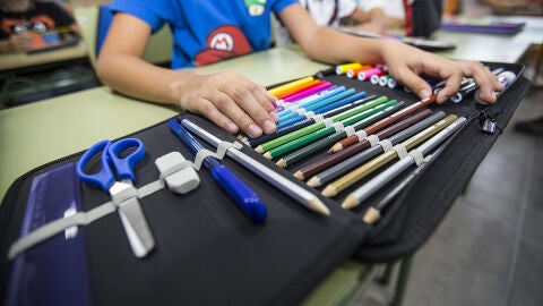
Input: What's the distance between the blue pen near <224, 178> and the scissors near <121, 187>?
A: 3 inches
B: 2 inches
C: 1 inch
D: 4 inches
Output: D
